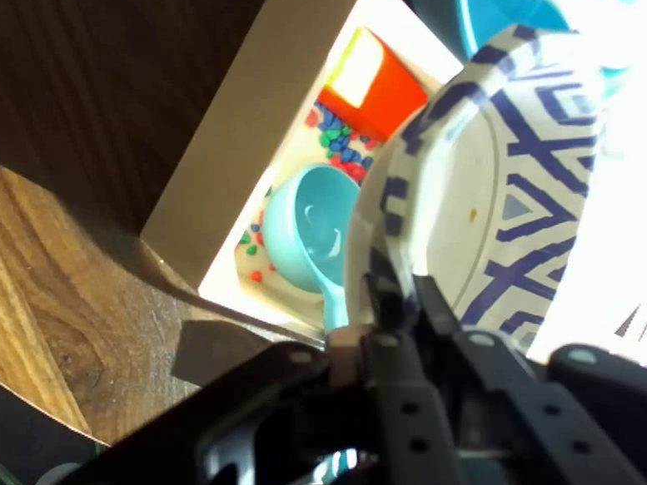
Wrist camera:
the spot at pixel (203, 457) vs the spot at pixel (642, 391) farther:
The spot at pixel (642, 391)
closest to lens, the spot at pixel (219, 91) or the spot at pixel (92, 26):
The spot at pixel (92, 26)
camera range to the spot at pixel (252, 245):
10in
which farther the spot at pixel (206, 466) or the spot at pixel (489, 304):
The spot at pixel (489, 304)
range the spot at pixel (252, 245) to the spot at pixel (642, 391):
7in
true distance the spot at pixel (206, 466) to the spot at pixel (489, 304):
6in
